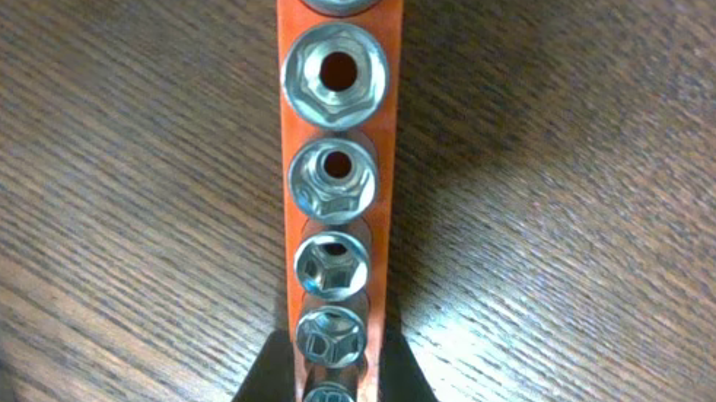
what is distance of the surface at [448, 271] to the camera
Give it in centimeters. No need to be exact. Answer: ~9 cm
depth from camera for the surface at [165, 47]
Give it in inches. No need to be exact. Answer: ~3 in
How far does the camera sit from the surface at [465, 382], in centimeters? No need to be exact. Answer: ~10 cm
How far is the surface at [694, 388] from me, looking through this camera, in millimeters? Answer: ~101 mm
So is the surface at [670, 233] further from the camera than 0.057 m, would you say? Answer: yes
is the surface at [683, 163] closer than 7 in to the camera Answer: yes
